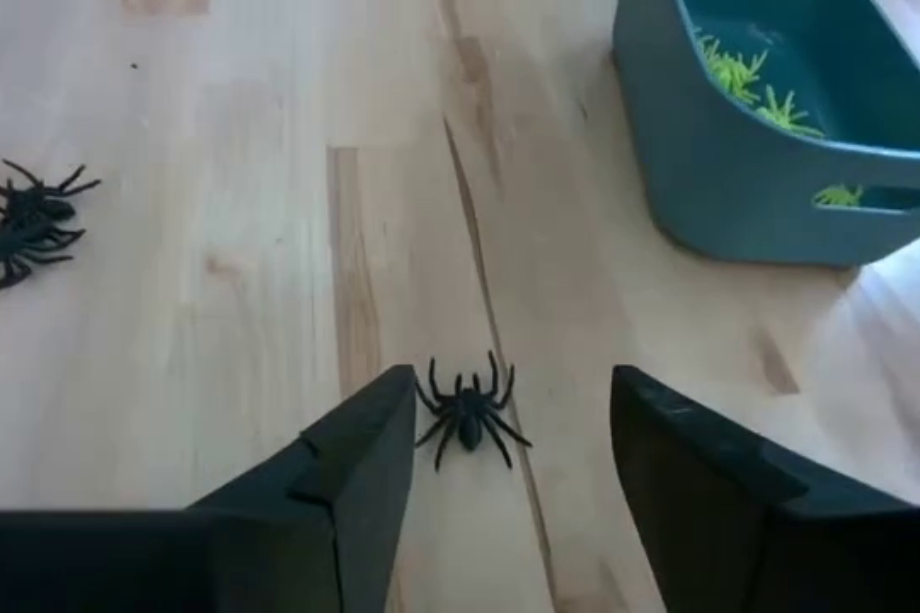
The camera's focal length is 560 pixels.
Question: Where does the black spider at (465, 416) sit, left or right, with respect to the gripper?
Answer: Left.

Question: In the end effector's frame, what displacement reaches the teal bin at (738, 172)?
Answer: 5.9 cm right; 3.6 cm up; 5.2 cm forward.

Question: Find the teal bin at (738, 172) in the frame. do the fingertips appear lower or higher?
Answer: Lower.

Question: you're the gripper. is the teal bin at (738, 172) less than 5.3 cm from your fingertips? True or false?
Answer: False.

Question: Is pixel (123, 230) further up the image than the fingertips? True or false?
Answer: True.

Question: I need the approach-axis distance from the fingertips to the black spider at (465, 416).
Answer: Approx. 2.9 cm.

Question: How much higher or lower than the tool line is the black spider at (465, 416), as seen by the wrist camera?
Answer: 2.3 cm down.

